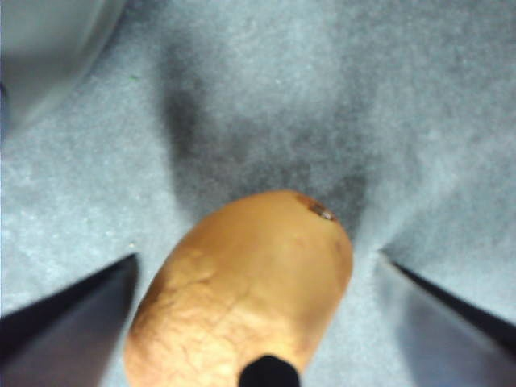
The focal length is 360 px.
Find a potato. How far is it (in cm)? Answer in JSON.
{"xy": [243, 282], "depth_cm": 10.3}
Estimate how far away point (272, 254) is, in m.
0.106
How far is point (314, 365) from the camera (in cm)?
16.6
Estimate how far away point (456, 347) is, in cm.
9.0
